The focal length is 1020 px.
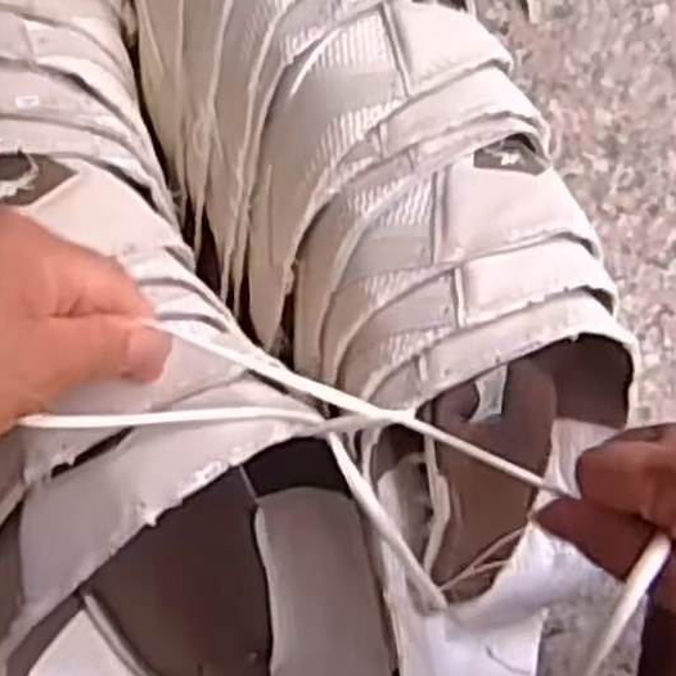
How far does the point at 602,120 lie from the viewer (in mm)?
553

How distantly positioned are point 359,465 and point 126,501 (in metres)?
0.090

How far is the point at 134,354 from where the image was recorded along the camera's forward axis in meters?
0.359

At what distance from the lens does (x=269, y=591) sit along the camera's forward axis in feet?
1.513

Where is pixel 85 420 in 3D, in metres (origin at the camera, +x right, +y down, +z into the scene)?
(-0.088, 0.028, 0.365)

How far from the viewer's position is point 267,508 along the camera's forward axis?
0.450m

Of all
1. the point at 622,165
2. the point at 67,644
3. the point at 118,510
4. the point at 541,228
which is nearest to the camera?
the point at 118,510

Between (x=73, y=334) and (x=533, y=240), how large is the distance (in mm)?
183

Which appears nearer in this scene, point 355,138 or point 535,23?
point 355,138

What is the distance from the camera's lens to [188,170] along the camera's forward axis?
0.470 m

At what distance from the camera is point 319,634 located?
459 mm

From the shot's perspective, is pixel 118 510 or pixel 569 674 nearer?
pixel 118 510

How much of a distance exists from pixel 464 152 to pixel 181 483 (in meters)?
0.174

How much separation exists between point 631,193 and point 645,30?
93mm

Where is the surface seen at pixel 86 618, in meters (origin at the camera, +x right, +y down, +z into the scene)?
(-0.108, 0.121, 0.462)

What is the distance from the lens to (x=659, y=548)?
1.109ft

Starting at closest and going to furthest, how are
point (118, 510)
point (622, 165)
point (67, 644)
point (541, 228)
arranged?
point (118, 510)
point (541, 228)
point (67, 644)
point (622, 165)

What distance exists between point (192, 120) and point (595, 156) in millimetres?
229

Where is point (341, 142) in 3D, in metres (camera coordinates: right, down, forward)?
(0.001, -0.080, 0.414)

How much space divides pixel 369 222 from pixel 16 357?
0.516 ft

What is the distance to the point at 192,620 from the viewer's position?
0.472 m

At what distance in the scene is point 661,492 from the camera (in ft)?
1.097

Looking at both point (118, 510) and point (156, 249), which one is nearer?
point (118, 510)
